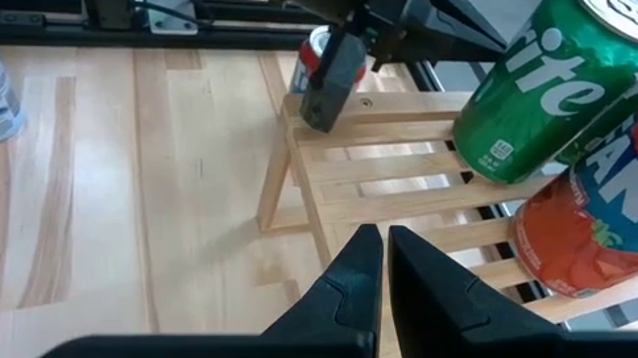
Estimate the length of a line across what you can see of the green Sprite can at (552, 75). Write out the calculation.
Real size ≈ 5.8 cm
Edges: (518, 37), (591, 119)
Size in pixels = √((591 − 518)² + (119 − 37)²) = 110 px
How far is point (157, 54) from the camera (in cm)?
48.6
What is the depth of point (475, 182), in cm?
28.4
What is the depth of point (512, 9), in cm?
256.7
